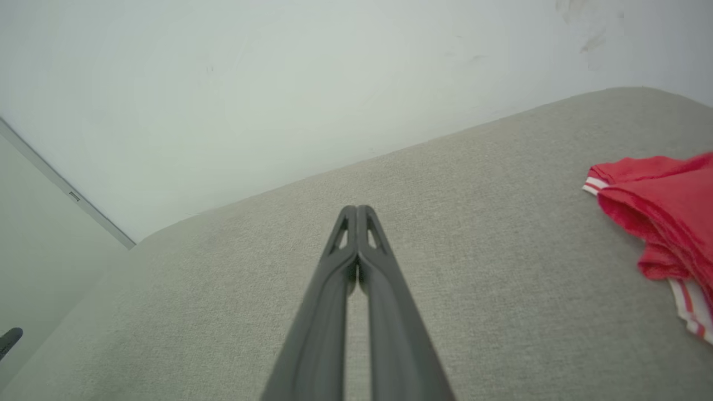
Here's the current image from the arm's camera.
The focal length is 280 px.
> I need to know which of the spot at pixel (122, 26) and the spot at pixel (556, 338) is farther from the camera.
The spot at pixel (122, 26).
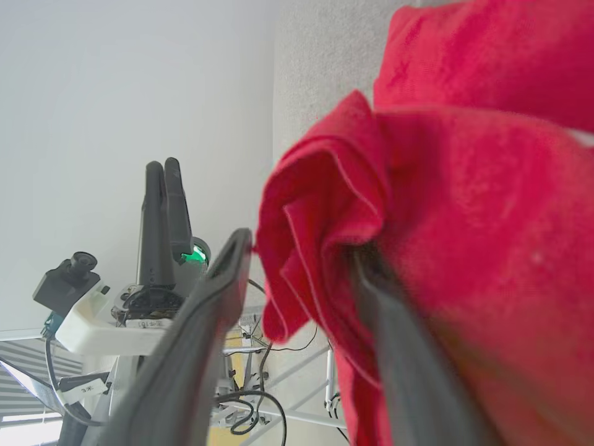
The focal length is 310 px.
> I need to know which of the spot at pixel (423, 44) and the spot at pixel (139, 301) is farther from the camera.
The spot at pixel (139, 301).
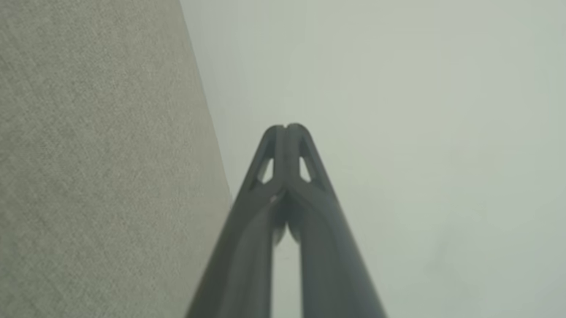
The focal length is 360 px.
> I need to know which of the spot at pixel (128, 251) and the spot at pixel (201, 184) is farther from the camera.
The spot at pixel (201, 184).
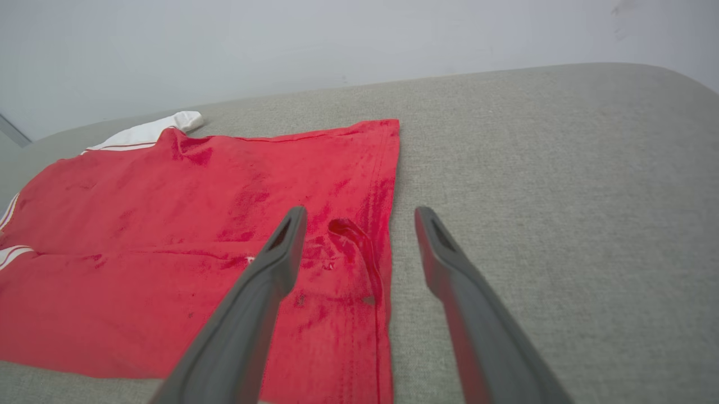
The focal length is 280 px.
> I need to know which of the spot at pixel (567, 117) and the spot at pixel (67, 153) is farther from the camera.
The spot at pixel (67, 153).
